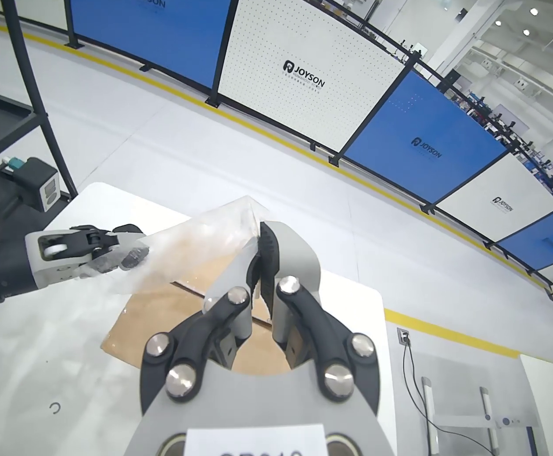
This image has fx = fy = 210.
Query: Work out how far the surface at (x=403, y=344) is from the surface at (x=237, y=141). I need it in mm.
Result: 2063 millimetres
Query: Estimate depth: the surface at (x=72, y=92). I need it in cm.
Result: 147 centimetres
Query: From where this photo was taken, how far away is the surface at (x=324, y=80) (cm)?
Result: 193 centimetres
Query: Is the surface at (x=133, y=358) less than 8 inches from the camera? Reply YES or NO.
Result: NO
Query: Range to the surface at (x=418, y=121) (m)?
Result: 2.09 metres
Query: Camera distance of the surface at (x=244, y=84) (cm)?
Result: 203 centimetres
